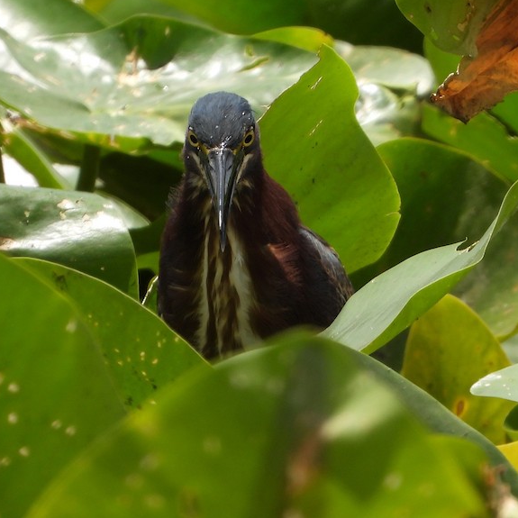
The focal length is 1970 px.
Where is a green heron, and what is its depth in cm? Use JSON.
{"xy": [239, 242], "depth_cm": 154.4}
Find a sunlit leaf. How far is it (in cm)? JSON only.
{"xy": [330, 159], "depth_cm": 137.5}
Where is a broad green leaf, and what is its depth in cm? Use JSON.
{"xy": [132, 78], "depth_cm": 148.3}
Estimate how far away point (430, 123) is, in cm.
153.7
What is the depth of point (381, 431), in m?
0.840
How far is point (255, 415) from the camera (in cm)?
85.0
